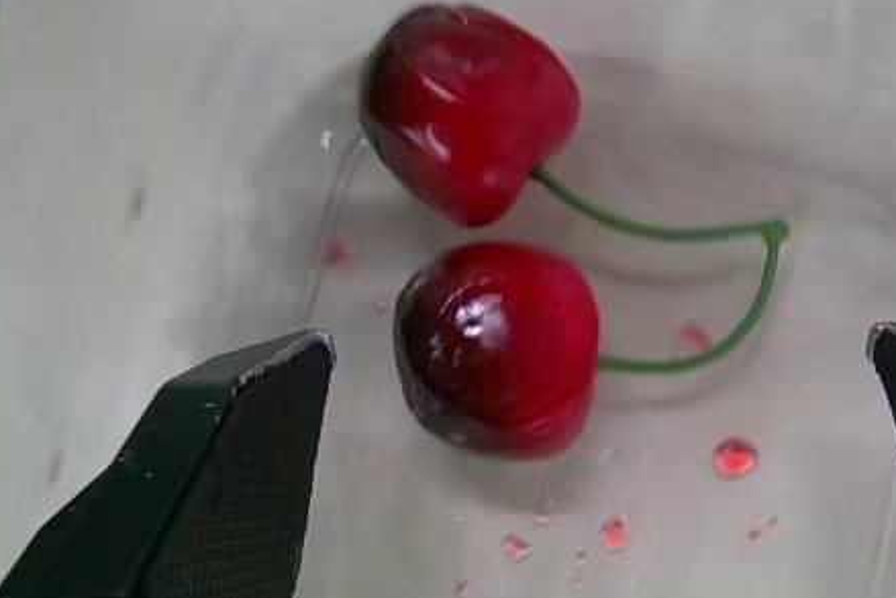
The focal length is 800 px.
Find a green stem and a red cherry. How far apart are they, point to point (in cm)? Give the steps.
Green stem: pixel (774, 229), depth ≈ 13.2 cm
Red cherry: pixel (466, 101), depth ≈ 10.5 cm
Offset across the image ≈ 5.1 cm
Depth offset = 13.2 - 10.5 = 2.7 cm
Straight-line distance = √(offset across the image² + depth offset²) = √(5.1² + 2.7²) = 5.8 cm
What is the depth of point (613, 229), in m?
0.131
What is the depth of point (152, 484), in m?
0.063
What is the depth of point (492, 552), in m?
0.125
